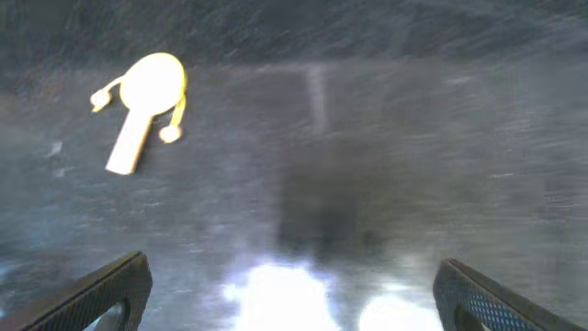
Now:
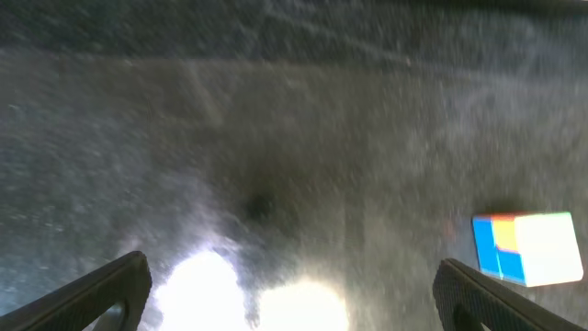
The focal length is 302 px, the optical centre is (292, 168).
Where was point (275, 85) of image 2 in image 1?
[428, 84]
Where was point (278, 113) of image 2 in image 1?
[434, 118]
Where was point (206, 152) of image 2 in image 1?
[348, 166]
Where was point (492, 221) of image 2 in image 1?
out of view
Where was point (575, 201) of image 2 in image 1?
out of view
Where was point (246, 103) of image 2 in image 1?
[393, 107]
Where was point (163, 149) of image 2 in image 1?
[300, 164]
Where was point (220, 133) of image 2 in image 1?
[363, 144]
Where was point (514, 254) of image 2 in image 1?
out of view
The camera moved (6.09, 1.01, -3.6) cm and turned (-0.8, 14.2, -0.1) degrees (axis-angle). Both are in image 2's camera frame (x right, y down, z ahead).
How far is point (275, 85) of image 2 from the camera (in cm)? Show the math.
Match in image 1: (428, 84)
Lens distortion: small
With the camera's turn undone = (428, 84) rotated by (0.8, -14.2, 0.1) degrees = (346, 86)
Parallax in x = 346 − 275 = 71 px
Pixels from centre = 346 − 292 = 54 px
Depth = (focal length × move right − pixels from centre × move ahead) / parallax = (302 × 6.09 − 54 × (-3.6)) / 71 = (1839.18 − (-194.4)) / 71 = 2033.58 / 71 = 28.6 cm
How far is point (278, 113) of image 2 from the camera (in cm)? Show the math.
Match in image 1: (434, 118)
Lens distortion: small
With the camera's turn undone = (434, 118) rotated by (0.8, -14.2, 0.1) degrees = (351, 118)
Parallax in x = 351 − 278 = 73 px
Pixels from centre = 351 − 292 = 59 px
Depth = (focal length × move right − pixels from centre × move ahead) / parallax = (302 × 6.09 − 59 × (-3.6)) / 73 = (1839.18 − (-212.4)) / 73 = 2051.58 / 73 = 28.1 cm
